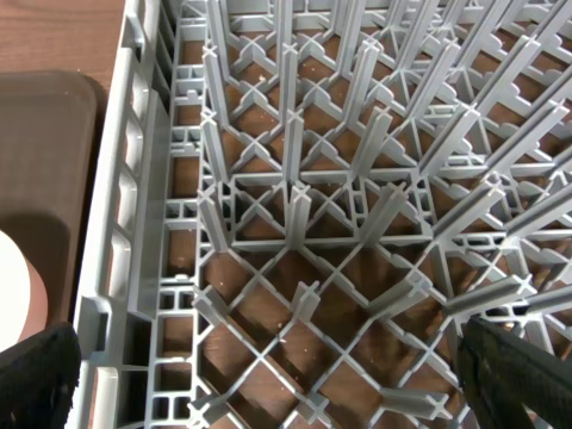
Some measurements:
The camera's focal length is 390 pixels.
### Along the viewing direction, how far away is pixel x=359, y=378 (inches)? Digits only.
10.3

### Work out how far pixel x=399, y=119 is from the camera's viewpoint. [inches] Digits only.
13.2

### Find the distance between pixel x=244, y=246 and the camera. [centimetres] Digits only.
27.9

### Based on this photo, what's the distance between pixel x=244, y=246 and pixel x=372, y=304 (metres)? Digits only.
0.096

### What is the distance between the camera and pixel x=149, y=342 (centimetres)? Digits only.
25.5

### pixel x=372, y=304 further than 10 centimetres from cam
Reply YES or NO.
YES

